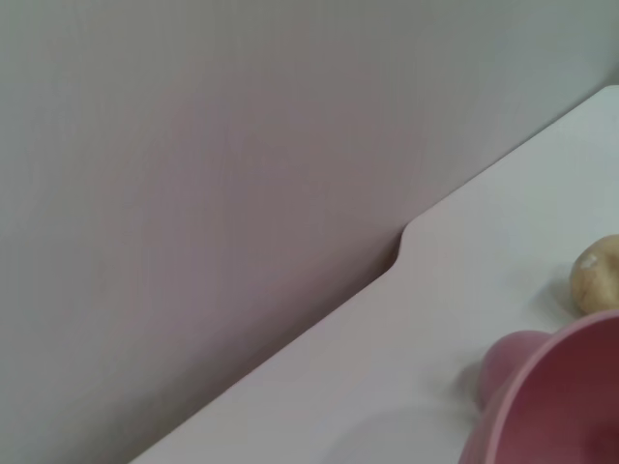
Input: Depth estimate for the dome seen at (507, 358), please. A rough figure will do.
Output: Approximately 34 cm
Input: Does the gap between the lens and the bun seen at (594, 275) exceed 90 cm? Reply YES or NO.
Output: NO
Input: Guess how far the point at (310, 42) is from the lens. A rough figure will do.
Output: Approximately 29 cm
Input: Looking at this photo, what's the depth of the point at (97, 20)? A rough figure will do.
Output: Approximately 21 cm
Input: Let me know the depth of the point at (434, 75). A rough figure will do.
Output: Approximately 39 cm
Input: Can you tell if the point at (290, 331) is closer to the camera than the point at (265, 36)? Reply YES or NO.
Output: NO
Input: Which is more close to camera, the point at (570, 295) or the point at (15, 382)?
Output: The point at (15, 382)
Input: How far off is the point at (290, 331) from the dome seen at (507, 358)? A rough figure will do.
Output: Approximately 15 cm
